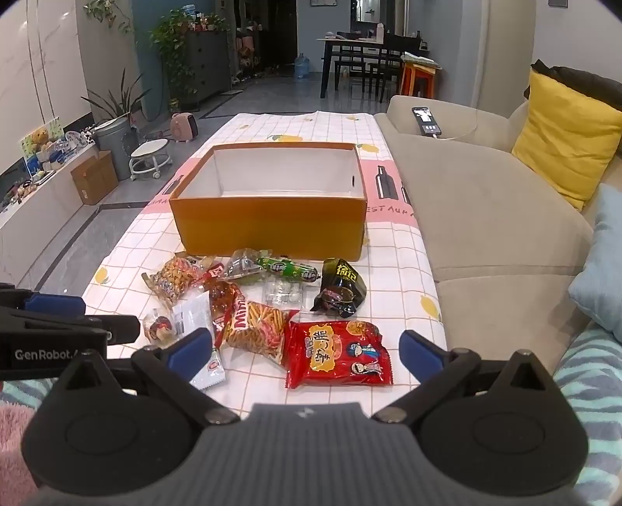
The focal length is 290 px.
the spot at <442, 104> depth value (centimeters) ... 102
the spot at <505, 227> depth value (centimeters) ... 53
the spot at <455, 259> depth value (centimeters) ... 48
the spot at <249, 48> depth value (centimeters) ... 424
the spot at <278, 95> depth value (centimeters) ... 314
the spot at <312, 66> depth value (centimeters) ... 418
